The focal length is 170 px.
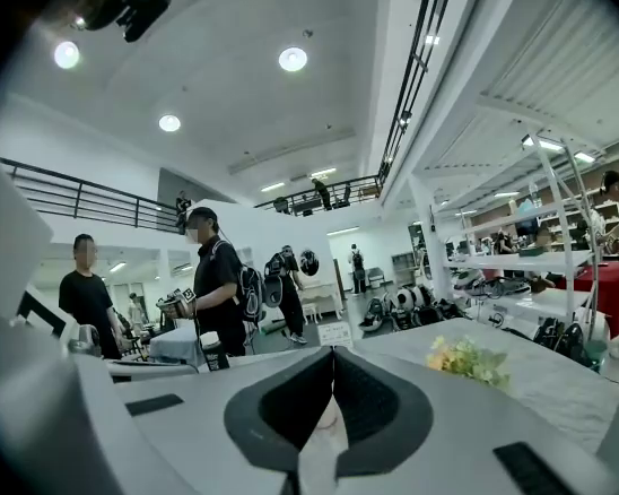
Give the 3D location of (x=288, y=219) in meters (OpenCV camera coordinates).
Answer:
(-0.495, -0.652, 4.046)

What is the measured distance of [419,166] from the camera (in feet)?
8.045

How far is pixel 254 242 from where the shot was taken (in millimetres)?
3883

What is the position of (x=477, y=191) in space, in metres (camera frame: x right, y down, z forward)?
(1.886, -0.711, 1.386)

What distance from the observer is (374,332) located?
7.054 ft

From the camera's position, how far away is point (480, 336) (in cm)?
33.4

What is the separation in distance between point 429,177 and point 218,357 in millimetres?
3883

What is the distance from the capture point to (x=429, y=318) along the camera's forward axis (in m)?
1.819

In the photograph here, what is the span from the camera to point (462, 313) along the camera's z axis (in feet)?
5.226

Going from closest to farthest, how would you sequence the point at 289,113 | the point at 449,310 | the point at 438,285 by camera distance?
the point at 449,310 → the point at 438,285 → the point at 289,113

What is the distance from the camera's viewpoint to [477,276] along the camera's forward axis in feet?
5.517

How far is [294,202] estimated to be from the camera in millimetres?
5764

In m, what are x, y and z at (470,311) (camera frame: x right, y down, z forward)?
(2.189, 0.841, 1.624)

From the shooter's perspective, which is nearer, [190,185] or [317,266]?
[317,266]

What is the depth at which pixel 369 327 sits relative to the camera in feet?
7.345

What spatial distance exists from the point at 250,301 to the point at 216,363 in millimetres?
562

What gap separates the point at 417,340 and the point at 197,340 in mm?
1355

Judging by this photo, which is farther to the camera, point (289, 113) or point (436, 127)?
point (289, 113)

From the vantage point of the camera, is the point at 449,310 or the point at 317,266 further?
the point at 317,266

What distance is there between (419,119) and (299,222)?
3053 mm

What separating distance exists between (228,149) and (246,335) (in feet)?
20.306

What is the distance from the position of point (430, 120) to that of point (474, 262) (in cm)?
190.2

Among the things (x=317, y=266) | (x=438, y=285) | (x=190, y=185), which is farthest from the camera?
(x=190, y=185)
